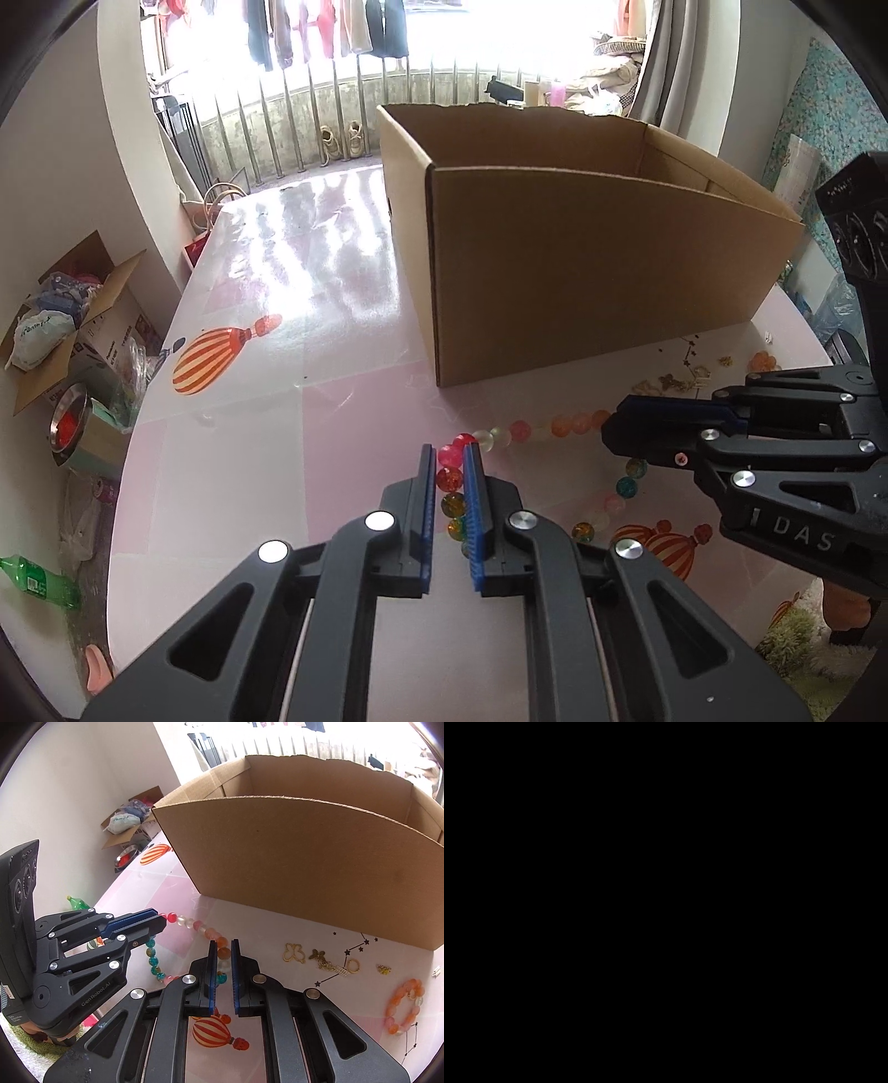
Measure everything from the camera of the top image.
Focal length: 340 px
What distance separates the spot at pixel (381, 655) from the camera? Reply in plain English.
The camera is 10.1 cm from the spot at pixel (381, 655).
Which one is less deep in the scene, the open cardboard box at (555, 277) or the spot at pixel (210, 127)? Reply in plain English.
The open cardboard box at (555, 277) sits closer.
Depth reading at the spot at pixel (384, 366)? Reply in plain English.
I'd estimate 19.2 cm.
